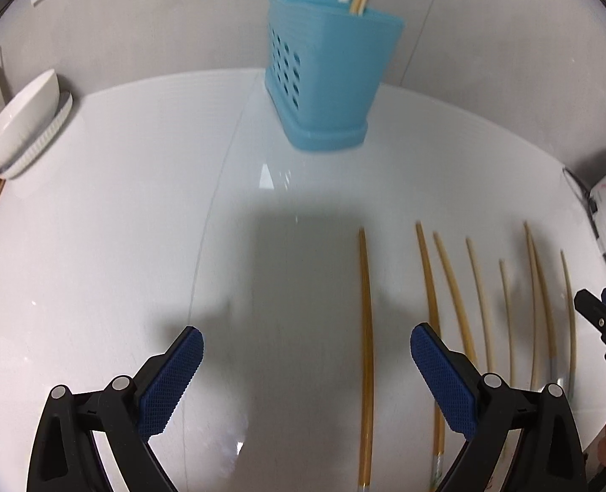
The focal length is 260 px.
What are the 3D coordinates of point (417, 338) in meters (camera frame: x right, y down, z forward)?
(0.050, 0.040, 0.100)

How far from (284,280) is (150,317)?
0.317ft

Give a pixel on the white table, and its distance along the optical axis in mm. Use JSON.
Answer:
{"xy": [118, 235], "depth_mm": 172}

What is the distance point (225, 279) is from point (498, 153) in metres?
0.388

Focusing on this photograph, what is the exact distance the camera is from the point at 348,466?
12.1 cm

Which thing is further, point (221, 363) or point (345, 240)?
point (345, 240)

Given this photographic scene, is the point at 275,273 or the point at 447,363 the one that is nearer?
the point at 447,363

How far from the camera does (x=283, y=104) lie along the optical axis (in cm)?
22.4

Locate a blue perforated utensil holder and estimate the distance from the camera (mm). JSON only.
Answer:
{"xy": [325, 74], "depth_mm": 156}

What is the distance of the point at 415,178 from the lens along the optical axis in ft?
0.747

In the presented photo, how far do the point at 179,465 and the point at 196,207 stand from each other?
190mm

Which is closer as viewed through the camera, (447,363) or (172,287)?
(447,363)

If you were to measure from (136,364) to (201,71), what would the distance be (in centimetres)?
35.2

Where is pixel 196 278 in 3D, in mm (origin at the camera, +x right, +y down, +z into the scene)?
(-73, 21, 166)

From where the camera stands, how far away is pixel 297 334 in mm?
157

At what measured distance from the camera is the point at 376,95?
28.7 centimetres

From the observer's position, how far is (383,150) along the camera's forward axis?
239mm

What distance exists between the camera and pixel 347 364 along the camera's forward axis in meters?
0.151

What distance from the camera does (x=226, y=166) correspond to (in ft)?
0.687
